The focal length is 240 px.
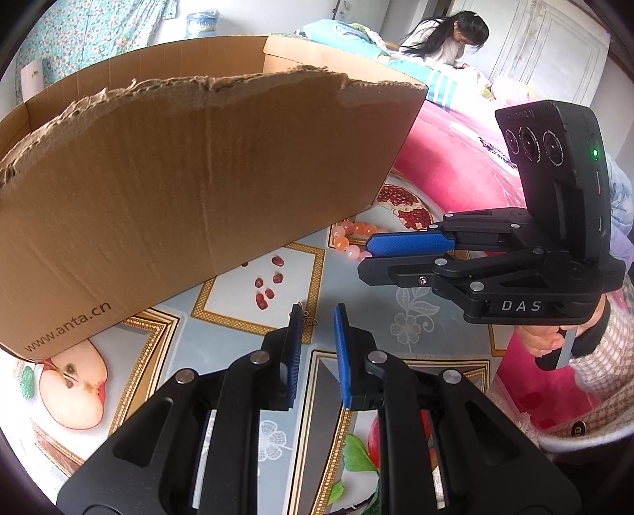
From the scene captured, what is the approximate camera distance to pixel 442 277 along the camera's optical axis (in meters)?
0.11

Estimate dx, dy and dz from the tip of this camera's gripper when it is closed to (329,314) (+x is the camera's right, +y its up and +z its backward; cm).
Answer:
(0.6, -0.2, -0.7)

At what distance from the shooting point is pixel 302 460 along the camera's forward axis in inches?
3.29

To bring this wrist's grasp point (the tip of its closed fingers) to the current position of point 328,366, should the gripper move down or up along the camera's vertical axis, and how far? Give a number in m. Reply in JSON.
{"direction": "down", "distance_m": 0.026}

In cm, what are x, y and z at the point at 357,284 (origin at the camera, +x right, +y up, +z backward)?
(2.5, -2.1, -15.5)

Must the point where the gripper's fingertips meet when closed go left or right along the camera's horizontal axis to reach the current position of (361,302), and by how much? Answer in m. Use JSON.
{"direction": "right", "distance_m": 0.027}

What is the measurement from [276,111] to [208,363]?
117 mm

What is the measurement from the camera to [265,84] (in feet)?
0.21

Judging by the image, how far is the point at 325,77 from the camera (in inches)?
2.97

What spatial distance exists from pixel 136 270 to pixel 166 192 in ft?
0.14

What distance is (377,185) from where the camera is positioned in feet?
0.59

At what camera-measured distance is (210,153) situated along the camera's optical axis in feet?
0.24

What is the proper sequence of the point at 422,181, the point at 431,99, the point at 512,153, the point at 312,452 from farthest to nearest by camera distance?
the point at 431,99, the point at 422,181, the point at 512,153, the point at 312,452

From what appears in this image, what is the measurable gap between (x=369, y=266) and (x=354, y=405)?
8.7 cm

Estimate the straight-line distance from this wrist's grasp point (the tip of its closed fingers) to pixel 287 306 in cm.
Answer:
1.9

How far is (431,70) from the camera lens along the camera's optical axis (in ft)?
1.50

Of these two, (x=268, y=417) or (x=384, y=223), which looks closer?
(x=268, y=417)

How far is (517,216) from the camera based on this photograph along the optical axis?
13.5 centimetres

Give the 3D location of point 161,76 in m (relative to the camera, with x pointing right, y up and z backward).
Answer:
(-0.166, 0.185, -0.166)

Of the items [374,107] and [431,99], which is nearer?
[374,107]

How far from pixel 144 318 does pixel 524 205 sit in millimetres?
440

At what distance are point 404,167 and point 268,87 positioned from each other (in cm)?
27.5

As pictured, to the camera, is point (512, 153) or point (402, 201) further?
point (402, 201)

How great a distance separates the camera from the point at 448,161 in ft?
0.89

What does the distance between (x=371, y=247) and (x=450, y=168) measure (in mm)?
205

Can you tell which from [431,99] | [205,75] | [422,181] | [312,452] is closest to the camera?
[312,452]

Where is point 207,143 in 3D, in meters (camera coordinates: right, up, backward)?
(-0.037, 0.036, -0.069)
